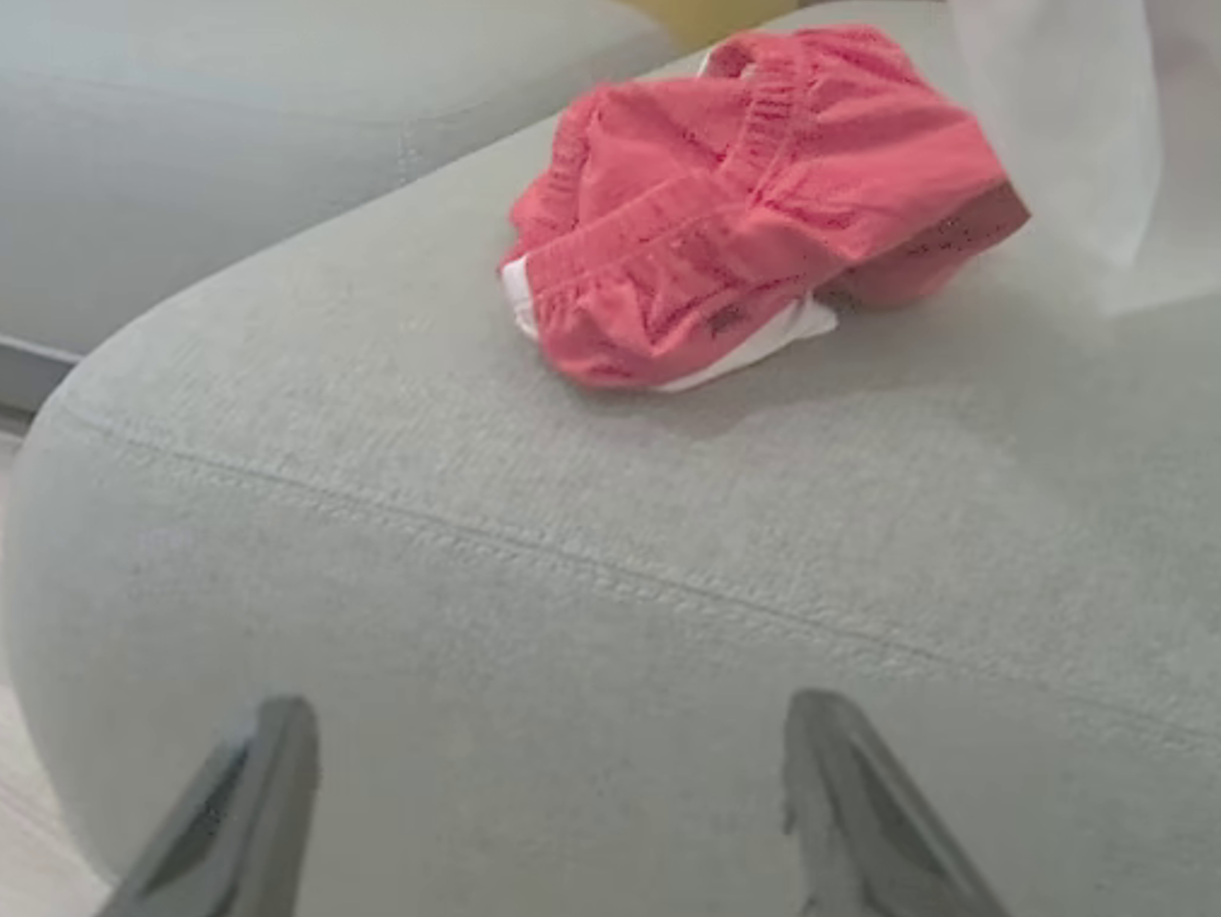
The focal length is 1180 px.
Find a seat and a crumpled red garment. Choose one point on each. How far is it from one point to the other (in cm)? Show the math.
Seat: at (739, 602), depth ~ 37.0 cm
Crumpled red garment: at (751, 199), depth ~ 39.1 cm
Gap across the image ~ 13.4 cm
Depth gap = 39.1 - 37.0 = 2.1 cm
Total distance = sqrt(gap across the image**2 + depth gap**2) = sqrt(13.4**2 + 2.1**2) = 13.6 cm
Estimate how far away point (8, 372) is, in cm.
109.1
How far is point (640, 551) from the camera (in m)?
0.38
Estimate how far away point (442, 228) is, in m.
0.55
